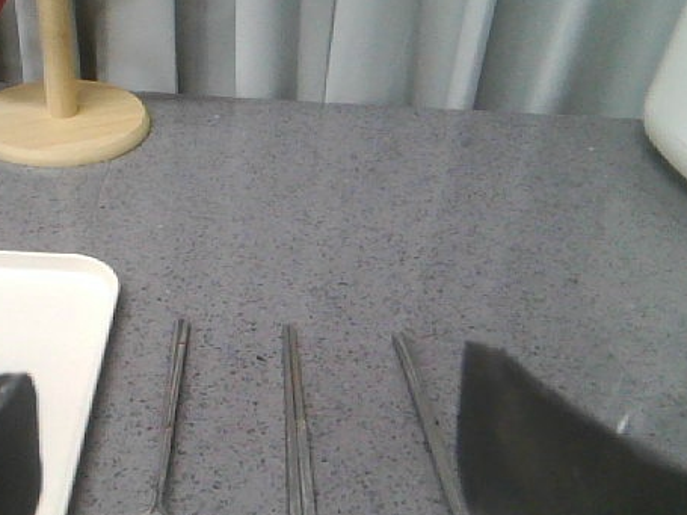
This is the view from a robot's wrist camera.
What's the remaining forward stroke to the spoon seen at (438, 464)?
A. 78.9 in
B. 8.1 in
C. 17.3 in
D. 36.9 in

B

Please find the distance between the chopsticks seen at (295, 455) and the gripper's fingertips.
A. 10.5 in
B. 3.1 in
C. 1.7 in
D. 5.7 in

A

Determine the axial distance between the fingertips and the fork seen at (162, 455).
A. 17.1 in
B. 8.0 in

B

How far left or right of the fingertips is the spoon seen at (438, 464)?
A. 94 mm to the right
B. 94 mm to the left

A

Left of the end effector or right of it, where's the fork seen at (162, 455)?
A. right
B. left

B

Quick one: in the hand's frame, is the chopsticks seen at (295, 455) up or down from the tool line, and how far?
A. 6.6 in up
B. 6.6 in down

B

